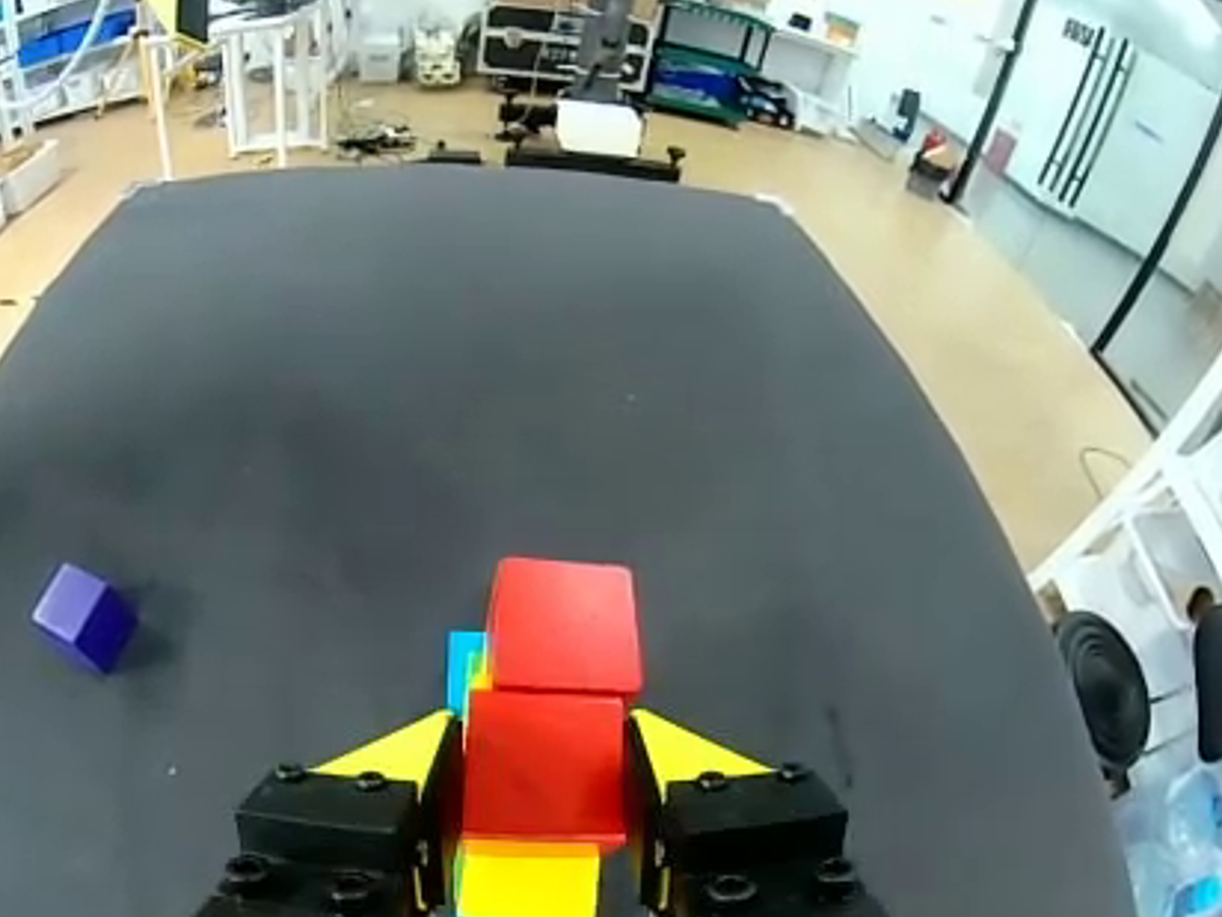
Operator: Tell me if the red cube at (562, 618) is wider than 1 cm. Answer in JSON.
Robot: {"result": true}
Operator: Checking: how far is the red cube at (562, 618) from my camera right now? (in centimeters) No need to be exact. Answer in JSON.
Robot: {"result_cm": 12}
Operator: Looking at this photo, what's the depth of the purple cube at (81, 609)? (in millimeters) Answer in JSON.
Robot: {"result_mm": 190}
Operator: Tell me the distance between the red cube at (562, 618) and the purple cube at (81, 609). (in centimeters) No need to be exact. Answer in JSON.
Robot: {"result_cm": 20}
